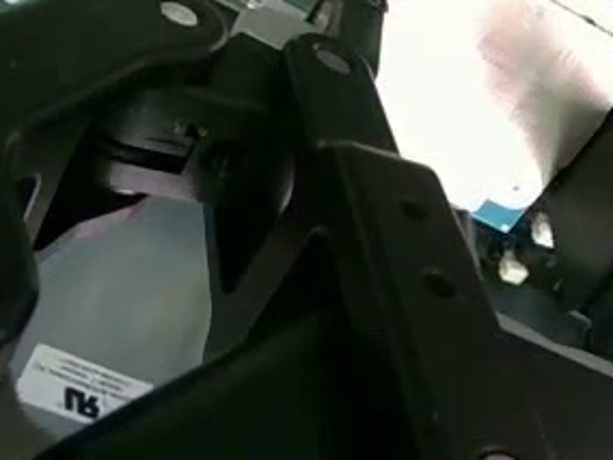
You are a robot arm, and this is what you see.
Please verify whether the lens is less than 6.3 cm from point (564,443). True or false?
False
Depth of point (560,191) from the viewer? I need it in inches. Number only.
6.1
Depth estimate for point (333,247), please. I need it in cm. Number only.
8.7
